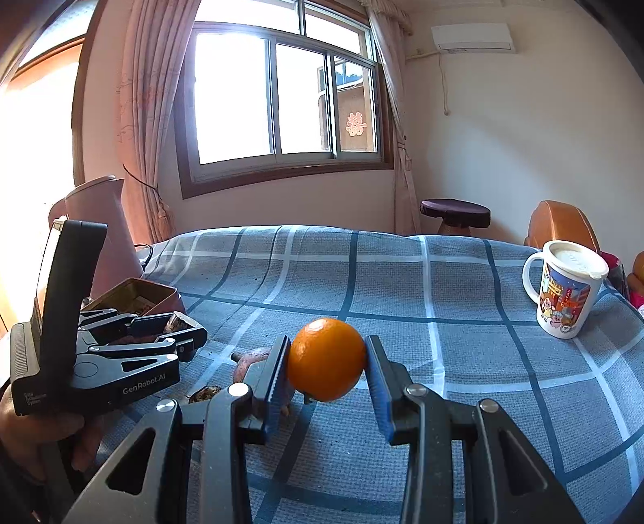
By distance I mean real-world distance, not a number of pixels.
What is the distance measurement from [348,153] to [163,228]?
147.3 centimetres

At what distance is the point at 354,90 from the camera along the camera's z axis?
5.933 ft

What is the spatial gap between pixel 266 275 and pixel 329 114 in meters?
1.715

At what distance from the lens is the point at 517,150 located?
59.77 inches

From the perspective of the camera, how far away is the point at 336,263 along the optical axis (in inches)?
14.41

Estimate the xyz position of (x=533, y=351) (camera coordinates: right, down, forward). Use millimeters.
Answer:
(231, 93, 184)

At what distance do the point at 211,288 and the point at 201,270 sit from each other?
6.4 centimetres

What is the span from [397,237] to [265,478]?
34.3 centimetres

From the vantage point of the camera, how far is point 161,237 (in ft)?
3.055

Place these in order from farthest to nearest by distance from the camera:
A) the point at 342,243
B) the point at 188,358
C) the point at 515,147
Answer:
the point at 515,147 > the point at 342,243 > the point at 188,358

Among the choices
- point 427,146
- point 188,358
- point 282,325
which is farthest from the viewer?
point 427,146

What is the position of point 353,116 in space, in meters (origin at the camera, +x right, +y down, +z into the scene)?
(0.270, -1.262, 1.890)

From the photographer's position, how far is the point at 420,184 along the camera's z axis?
7.706ft

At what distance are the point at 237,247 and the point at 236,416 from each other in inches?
15.54

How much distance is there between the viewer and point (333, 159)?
1.763 metres

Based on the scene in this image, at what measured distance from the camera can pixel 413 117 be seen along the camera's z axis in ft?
6.946

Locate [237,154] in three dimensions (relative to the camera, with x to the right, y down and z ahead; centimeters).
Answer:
(-49.6, -63.8, 131.2)

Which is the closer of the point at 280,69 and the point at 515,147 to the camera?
the point at 280,69

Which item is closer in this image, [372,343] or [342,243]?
[372,343]

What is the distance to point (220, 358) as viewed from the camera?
227 mm

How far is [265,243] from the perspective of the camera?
0.415m

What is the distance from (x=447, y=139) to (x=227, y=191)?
2033mm

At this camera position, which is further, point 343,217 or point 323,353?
point 343,217
